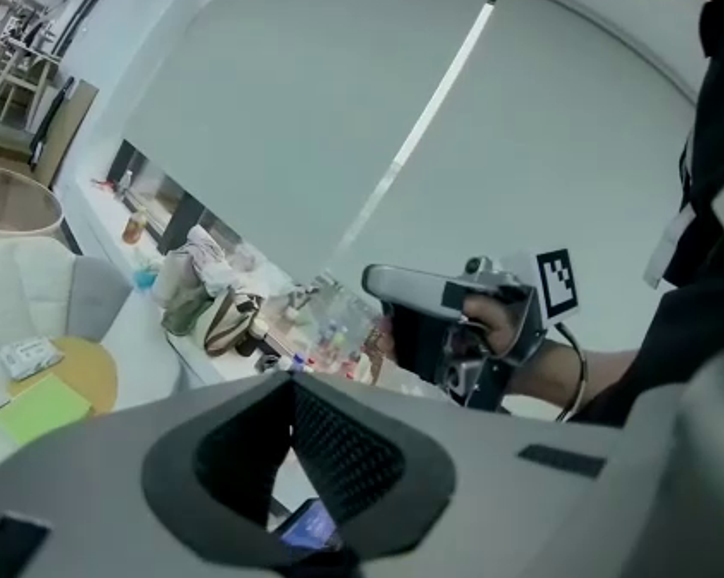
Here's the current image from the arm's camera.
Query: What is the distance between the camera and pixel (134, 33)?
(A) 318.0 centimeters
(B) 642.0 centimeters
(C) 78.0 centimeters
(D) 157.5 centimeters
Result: C
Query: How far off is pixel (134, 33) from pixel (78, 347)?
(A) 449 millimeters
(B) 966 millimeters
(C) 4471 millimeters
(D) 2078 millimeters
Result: D
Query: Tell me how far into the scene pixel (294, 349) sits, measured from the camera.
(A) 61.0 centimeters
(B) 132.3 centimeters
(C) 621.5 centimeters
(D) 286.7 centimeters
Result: B
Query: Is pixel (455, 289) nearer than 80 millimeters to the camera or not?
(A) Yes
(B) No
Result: B
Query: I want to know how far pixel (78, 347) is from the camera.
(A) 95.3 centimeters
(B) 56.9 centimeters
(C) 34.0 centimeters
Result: B
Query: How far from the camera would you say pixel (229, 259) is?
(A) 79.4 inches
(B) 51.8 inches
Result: B
